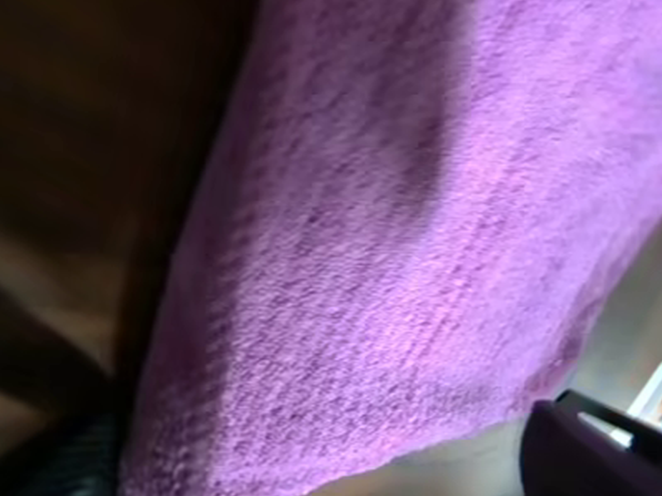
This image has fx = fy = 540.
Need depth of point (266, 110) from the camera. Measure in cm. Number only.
8.3
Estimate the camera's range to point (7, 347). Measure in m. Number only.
0.076
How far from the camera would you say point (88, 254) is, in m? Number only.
0.077
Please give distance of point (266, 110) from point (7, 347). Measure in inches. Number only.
2.0
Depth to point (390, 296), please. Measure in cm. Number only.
13.7
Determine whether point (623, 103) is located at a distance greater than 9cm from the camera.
yes
